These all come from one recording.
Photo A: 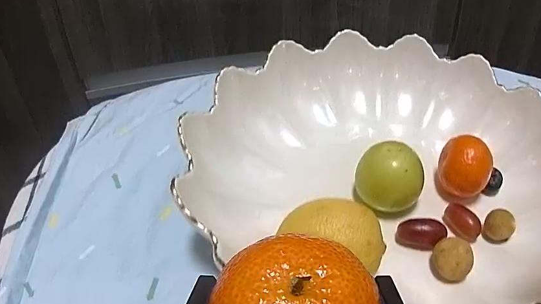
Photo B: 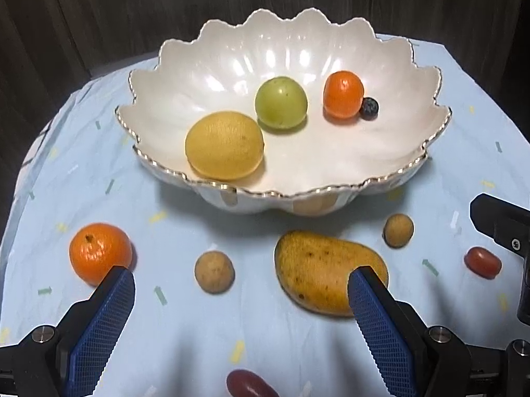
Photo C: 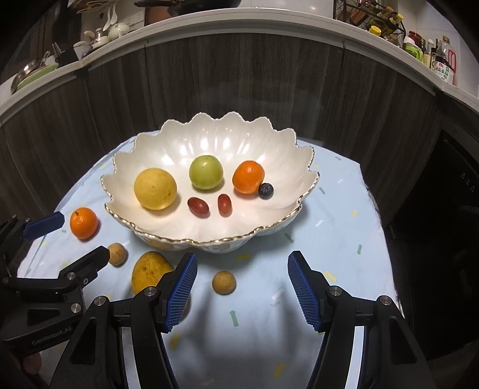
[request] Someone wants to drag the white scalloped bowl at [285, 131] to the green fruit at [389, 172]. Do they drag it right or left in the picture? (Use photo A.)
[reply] right
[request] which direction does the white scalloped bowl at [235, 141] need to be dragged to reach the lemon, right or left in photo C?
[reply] left
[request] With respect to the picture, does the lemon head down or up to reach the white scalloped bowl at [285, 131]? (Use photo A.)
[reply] up
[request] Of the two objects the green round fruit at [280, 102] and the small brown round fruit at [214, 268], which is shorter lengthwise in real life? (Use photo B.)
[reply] the small brown round fruit
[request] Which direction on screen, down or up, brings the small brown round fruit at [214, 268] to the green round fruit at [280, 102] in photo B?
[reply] up
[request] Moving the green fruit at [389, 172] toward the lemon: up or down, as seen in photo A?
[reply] down
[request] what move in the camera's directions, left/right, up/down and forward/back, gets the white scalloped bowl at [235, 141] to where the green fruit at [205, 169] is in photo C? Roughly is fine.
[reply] left: 1 inch, then down: 3 inches, then back: 3 inches
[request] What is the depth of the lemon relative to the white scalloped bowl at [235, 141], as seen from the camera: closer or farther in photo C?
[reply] closer
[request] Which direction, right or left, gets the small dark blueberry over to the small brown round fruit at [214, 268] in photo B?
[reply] left
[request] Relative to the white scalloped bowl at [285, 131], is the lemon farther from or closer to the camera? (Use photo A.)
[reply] closer
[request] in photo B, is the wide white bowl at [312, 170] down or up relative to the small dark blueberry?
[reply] down
